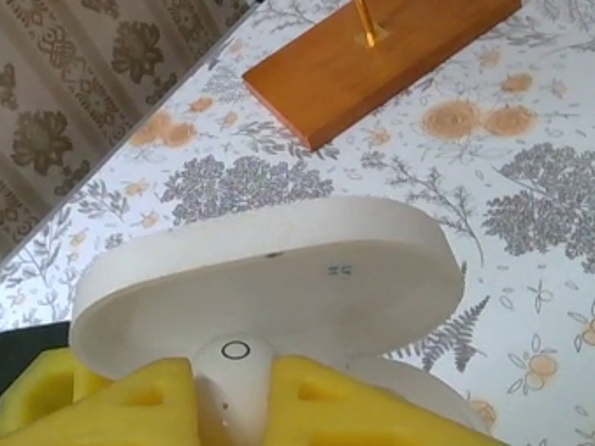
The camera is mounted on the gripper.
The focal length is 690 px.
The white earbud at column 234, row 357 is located 5 mm from the end effector's fingertips.
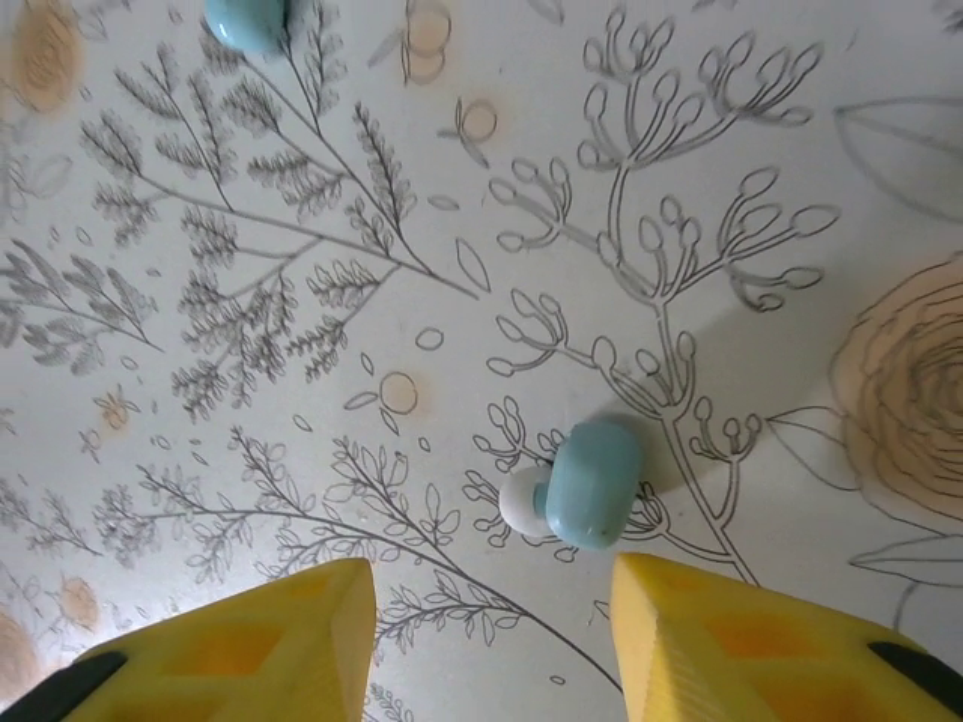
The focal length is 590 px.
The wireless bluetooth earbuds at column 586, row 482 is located 22 mm from the end effector's fingertips.
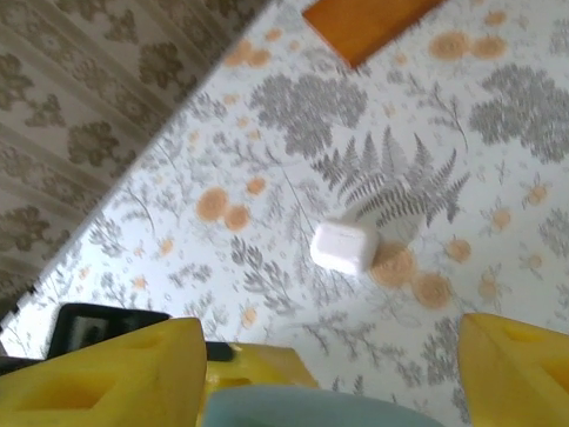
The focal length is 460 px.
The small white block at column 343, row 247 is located 304 mm from the end effector's fingertips.
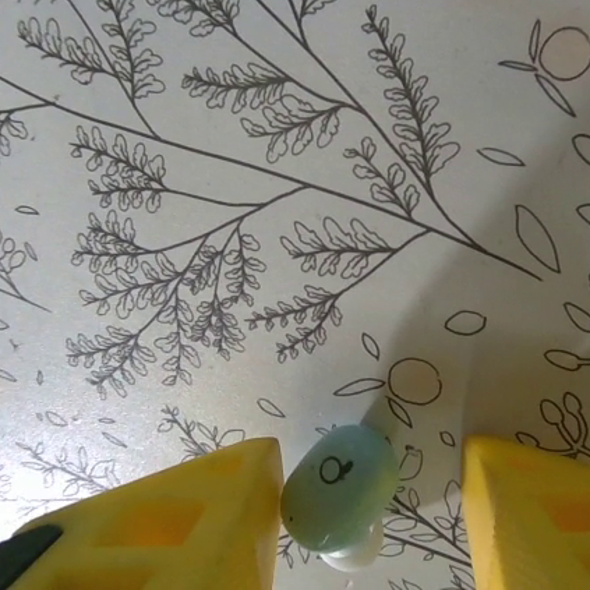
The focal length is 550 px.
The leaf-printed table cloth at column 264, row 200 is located 48 mm from the end effector's fingertips.
